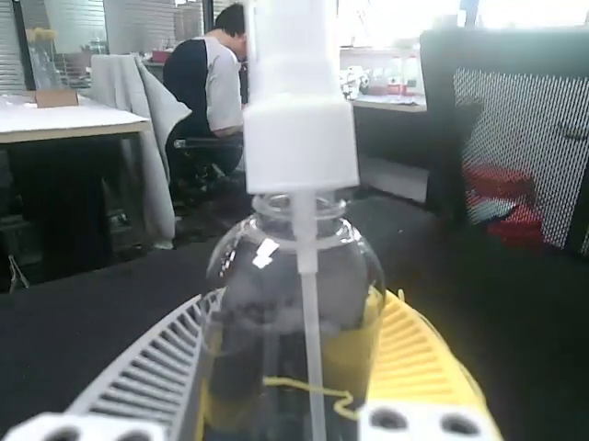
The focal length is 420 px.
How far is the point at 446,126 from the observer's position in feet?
1.431

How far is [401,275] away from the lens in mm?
373

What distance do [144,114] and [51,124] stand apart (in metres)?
0.320

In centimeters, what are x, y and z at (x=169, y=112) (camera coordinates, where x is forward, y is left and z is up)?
(143.9, 39.2, 35.4)

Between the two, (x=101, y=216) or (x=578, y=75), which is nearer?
(x=578, y=75)

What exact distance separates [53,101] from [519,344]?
1612mm

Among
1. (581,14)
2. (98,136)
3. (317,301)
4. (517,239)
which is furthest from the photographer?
(581,14)

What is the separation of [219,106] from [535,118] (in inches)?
54.47

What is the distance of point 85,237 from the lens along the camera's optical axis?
4.817 feet

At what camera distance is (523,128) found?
0.369 meters

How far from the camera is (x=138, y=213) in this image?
1.471 metres

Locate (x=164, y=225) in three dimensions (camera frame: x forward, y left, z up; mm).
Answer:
(1476, 422, -35)

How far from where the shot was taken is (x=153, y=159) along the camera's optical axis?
53.18 inches

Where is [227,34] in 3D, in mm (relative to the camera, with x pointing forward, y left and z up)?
(1672, 224, 723)

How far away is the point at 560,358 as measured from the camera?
0.899ft

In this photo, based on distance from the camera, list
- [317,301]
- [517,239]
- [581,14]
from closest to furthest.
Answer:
[317,301] → [517,239] → [581,14]

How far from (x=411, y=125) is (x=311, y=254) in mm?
2072

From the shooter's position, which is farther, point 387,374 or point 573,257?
point 573,257

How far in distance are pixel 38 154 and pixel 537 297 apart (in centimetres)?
138.9

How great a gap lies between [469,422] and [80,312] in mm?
311

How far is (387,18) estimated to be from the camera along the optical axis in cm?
240.3

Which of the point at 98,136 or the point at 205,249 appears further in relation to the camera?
the point at 98,136

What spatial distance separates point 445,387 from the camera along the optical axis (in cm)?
8.4
